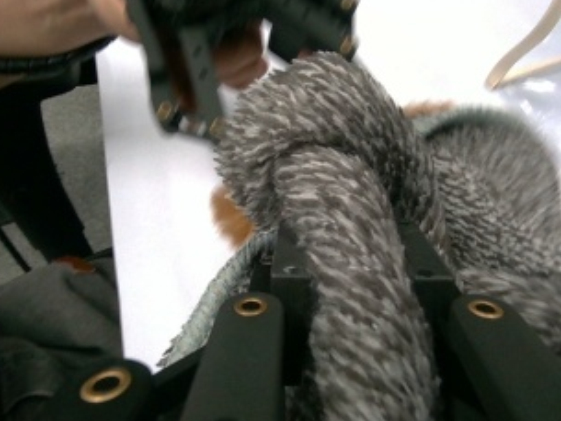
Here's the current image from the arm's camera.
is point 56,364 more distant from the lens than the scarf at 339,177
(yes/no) Yes
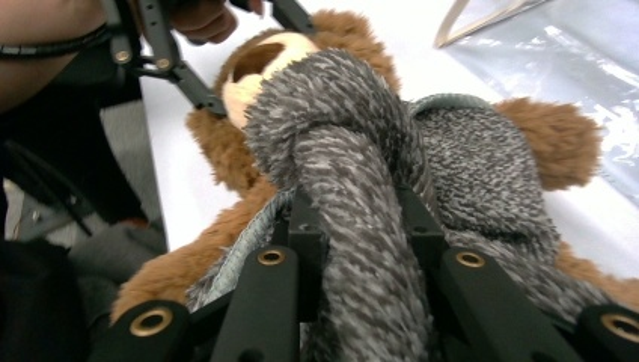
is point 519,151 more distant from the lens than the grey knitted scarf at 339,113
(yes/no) Yes
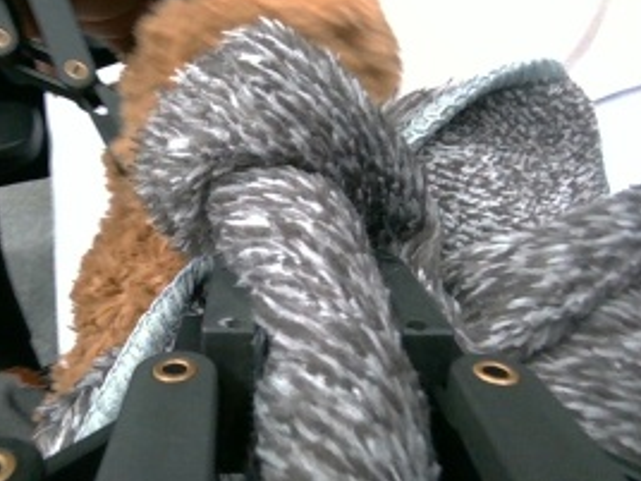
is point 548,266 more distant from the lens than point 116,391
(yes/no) Yes
